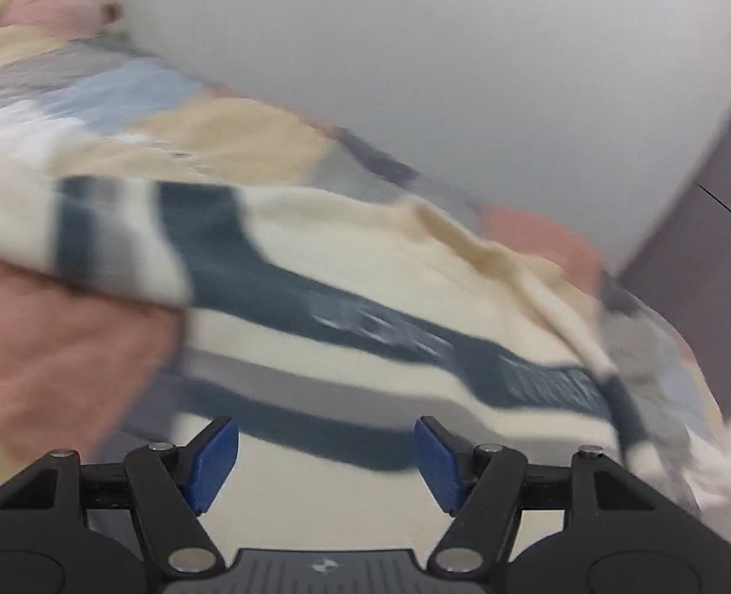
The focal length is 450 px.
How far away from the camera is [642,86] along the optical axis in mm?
1280

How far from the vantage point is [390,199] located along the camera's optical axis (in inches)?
25.36

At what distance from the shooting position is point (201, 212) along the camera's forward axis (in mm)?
403

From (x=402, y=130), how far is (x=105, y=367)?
57.94 inches

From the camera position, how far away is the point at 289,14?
4.477 feet

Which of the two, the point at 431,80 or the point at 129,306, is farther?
the point at 431,80

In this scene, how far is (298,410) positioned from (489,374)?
19.0cm

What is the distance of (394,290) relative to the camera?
441 millimetres

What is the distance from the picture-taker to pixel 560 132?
1.451m

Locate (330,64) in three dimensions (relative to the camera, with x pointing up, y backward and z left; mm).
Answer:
(820, -1457, 108)

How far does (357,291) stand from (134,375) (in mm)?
206

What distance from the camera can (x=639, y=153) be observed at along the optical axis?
1.416 m

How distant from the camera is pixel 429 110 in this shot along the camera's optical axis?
1.502 meters

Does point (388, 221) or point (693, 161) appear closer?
point (388, 221)

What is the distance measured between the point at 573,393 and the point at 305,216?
0.326 meters

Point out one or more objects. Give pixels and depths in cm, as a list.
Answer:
- large cream sweater [359, 279]: 42.7 cm

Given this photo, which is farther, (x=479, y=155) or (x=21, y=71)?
(x=479, y=155)

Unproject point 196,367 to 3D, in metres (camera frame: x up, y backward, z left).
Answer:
(-0.046, -0.288, 0.113)
